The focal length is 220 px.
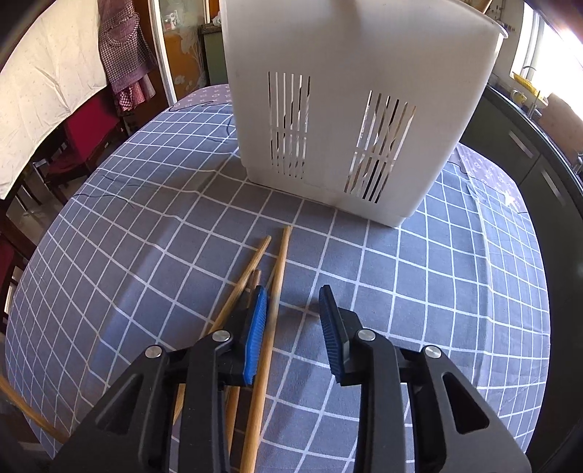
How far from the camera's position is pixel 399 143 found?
0.328 feet

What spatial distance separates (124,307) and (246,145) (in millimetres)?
143

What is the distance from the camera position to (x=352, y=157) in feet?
0.396

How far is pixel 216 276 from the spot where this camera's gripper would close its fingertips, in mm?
49

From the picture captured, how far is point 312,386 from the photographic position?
0.102 m

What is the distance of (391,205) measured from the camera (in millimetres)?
139

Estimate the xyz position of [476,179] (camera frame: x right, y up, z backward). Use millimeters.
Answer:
(238, 78, -205)

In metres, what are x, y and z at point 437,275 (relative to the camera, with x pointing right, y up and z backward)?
(0.108, -0.026, -0.137)

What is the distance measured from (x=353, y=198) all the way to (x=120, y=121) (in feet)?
4.930

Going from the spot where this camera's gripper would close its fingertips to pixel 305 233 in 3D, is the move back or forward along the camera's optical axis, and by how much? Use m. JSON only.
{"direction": "forward", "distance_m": 0.025}

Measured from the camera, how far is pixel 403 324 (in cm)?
12.0

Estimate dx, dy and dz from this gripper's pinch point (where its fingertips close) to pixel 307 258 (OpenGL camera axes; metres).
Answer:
(0.010, 0.025, -0.015)

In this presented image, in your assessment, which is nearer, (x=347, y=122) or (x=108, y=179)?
(x=347, y=122)

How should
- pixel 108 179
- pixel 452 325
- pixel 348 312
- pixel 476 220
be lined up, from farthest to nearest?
pixel 108 179 → pixel 476 220 → pixel 452 325 → pixel 348 312

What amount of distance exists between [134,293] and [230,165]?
134 mm

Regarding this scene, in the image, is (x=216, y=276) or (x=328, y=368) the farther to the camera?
(x=216, y=276)

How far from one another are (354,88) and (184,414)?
0.138m

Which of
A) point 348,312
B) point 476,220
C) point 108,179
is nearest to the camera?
point 348,312

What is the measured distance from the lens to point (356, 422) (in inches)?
3.52

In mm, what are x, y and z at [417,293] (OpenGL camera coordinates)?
(86, -36, -131)

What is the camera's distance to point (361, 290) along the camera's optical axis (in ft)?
0.435

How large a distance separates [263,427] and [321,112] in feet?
0.561

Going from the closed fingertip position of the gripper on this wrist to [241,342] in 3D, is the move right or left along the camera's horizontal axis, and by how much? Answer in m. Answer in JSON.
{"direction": "left", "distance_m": 0.018}

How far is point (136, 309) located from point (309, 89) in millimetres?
169

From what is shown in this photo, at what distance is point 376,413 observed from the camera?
0.042 m

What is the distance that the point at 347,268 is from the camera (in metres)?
0.141

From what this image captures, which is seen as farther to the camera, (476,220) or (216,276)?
(476,220)
